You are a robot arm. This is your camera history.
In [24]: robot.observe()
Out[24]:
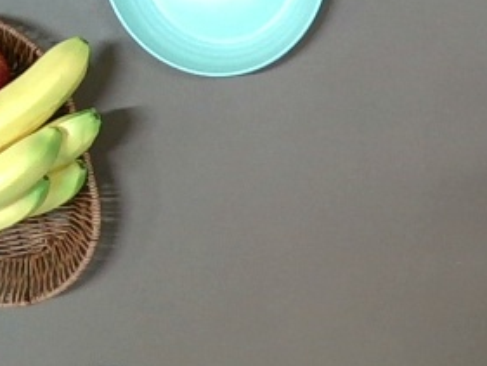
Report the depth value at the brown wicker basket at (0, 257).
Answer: 71.9 cm.
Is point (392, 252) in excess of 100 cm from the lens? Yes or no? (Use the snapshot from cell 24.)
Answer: No.
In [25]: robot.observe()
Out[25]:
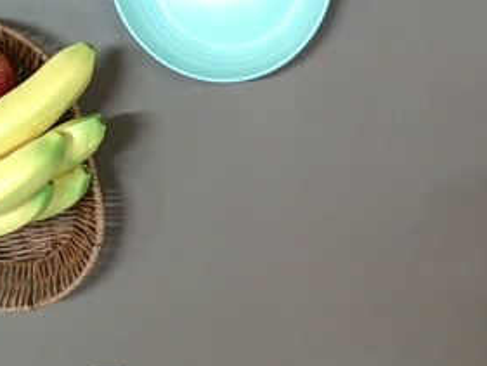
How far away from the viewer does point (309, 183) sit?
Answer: 64.3 cm.
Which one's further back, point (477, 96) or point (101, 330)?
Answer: Point (101, 330).
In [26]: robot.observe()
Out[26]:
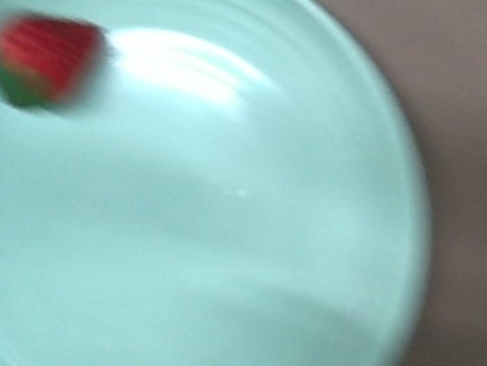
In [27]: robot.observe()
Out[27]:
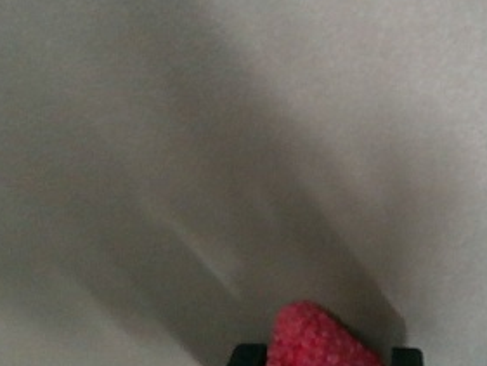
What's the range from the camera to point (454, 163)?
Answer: 14.1 cm.
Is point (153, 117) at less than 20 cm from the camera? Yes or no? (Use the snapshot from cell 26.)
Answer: No.
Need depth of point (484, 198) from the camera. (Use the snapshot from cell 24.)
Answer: 61.1 cm.
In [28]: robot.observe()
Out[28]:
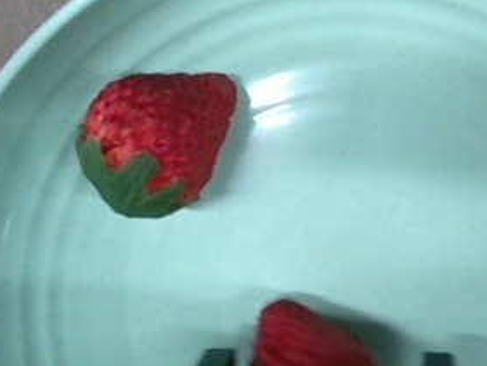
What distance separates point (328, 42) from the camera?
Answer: 15.7 cm.
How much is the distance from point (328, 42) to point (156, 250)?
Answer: 6.8 cm.
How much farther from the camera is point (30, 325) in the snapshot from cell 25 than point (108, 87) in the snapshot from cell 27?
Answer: 59.2 cm.
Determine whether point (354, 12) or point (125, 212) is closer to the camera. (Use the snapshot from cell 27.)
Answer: Point (354, 12).
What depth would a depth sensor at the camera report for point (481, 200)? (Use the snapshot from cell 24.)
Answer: 61.2 cm.
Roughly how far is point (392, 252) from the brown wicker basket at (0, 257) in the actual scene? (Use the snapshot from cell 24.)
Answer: 38.7 cm.
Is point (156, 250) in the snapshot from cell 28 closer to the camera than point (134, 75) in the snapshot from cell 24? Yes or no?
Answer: Yes.
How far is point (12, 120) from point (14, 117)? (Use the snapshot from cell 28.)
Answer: 0.1 cm.
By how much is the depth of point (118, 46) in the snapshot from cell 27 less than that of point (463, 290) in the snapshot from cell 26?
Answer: 10.1 cm.
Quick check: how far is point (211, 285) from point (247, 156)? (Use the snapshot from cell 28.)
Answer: 3.4 cm.
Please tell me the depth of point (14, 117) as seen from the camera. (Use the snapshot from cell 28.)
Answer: 16.4 cm.
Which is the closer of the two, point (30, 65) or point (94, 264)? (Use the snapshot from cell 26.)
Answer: Point (30, 65).
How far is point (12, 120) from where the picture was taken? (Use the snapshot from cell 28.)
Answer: 16.5 cm.
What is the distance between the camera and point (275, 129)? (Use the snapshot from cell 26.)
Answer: 24.4 cm.
